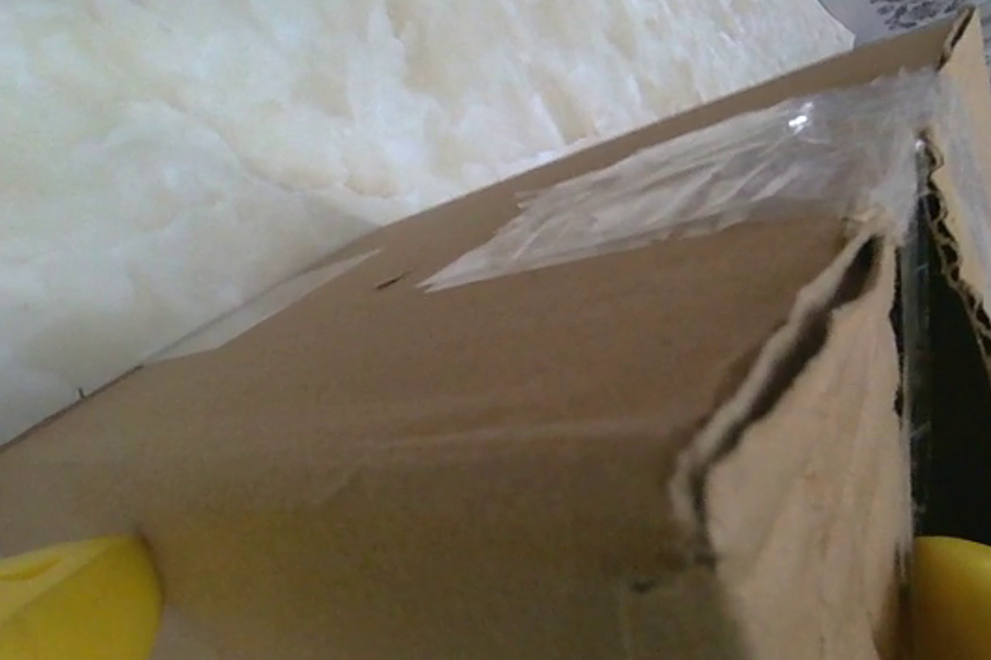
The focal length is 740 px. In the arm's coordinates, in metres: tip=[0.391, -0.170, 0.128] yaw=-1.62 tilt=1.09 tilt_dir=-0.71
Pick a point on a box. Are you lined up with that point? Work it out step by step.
Box: pixel (546, 472)
Where the gripper would land if lowered straight down: (521, 577)
Error right in the picture ≈ -0.030 m, ignoring height (the point only appears right of the landing spot because of the viewpoint)
Error up in the picture ≈ 0.010 m
Picture right, in the arm's axes = (cos(yaw), sin(yaw)) = (cos(-1.62), sin(-1.62)) = (-0.049, -0.999)
Picture up, in the arm's axes = (-sin(yaw), cos(yaw)) = (0.999, -0.049)
Move = error right × picture right + error up × picture up = -0.030 × (-0.049, -0.999) + 0.010 × (0.999, -0.049) = (0.011, 0.029) m
Target = tip + move = (0.391, -0.170) + (0.011, 0.029) = (0.402, -0.141) m
Distance to move = √(0.011² + 0.029²) = 0.031 m
Lined up (within 0.02 m)? 0.031 ≥ 0.02, so no
